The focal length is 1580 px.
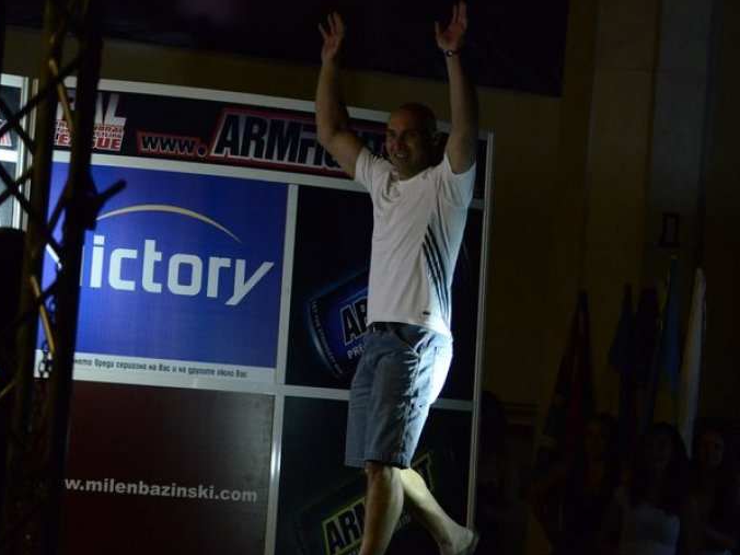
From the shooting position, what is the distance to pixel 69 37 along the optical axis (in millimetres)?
11789

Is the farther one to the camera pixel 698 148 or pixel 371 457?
pixel 698 148

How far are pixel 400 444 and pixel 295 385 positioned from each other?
3.90 ft

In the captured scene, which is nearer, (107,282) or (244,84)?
(107,282)

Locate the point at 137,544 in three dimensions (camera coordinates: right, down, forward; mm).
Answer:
(-1031, 1184, 7001)

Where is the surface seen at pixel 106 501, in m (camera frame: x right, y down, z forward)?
(-1.16, 0.99, 6.99)

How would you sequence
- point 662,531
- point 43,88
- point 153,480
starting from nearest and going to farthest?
point 43,88, point 153,480, point 662,531

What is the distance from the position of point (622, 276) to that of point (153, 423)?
6.62 metres

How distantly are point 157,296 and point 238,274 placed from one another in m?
0.38

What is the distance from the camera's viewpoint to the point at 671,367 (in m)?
11.2

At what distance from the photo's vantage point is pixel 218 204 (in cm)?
720

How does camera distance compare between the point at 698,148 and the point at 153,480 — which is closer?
the point at 153,480

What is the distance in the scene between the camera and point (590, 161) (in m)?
13.1

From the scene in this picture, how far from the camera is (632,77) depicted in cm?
1297

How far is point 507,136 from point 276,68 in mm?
2167

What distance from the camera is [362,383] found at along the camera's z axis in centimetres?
626

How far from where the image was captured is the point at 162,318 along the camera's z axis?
713 cm

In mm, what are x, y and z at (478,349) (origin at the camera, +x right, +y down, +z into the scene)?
(508, 337, 7345)

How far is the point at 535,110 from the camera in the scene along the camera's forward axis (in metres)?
14.1

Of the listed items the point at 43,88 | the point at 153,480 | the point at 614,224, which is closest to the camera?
the point at 43,88

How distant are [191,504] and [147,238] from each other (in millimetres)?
1208

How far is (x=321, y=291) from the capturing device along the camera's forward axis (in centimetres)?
724

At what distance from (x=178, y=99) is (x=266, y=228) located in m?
0.71
